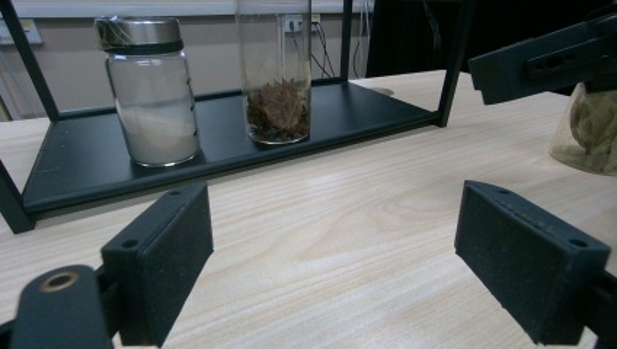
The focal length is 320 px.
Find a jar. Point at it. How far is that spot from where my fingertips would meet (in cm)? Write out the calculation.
Where the fingertips would meet: at (335, 195), depth ≈ 11.4 cm
Jar: at (141, 44), depth ≈ 21.2 cm
Forward = object depth - fingertip depth = 21.2 - 11.4 = 9.8 cm
Right of the fingertips ≈ -12.2 cm
Down from the fingertips ≈ -9.6 cm
Total distance = √(forward² + right² + down²) = √(9.8² + (-12.2)² + (-9.6)²) = 18.4 cm
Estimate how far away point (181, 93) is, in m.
0.24
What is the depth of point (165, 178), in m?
0.23
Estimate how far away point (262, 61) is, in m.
0.26
